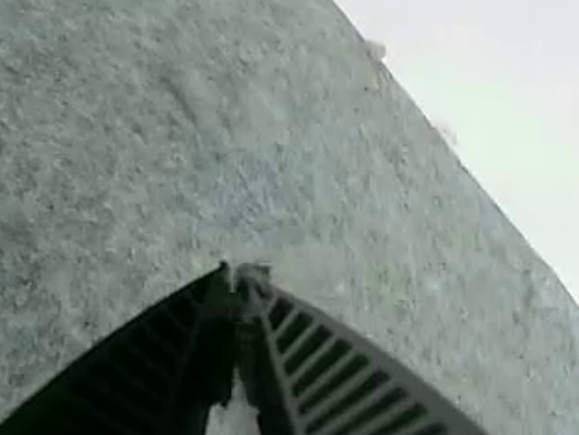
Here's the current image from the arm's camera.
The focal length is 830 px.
(1) How much more distant from the viewpoint is the spot at pixel column 165, row 236 than the spot at pixel column 389, row 411?
[a] 4.6 in
[b] 7.3 in
Solution: b
(2) How much more distant from the viewpoint is the spot at pixel column 529, row 52 than the spot at pixel column 285, row 419?
[a] 14.3 in
[b] 25.9 in
Solution: a
(3) How much more distant from the viewpoint is the spot at pixel column 494, row 310 than the spot at pixel column 69, row 87?
[a] 6.0 in
[b] 13.1 in
[c] 1.3 in
[d] 2.8 in
Solution: a
(4) What is the direct line distance between the spot at pixel column 365, row 234 and the spot at pixel column 69, row 87?
[a] 4.3 in
[b] 6.2 in
Solution: b
(5) Please report the distance between the lens and the spot at pixel column 365, row 234.
[a] 32.4 in
[b] 3.3 in
[c] 7.0 in
[d] 15.1 in
Solution: d
